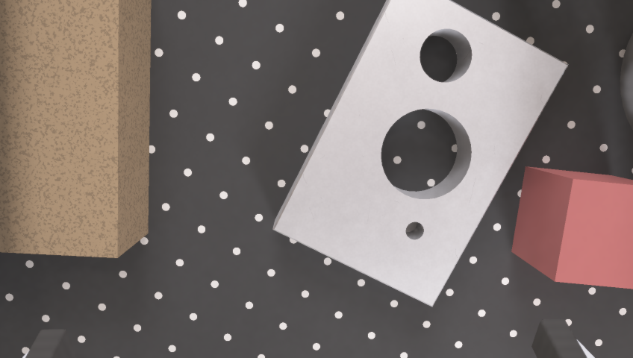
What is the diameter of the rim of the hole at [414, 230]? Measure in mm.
6

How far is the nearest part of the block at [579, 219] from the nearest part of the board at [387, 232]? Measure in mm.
12

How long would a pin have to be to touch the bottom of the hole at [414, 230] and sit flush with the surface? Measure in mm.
11

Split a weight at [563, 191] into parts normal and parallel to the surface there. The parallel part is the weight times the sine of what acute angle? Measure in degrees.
90

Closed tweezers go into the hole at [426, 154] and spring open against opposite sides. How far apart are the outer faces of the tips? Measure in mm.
31

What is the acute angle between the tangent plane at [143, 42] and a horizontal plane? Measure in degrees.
90

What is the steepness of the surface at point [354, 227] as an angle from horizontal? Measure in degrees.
0

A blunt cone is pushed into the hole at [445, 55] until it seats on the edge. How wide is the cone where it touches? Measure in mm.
17

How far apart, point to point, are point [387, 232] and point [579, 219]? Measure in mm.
61

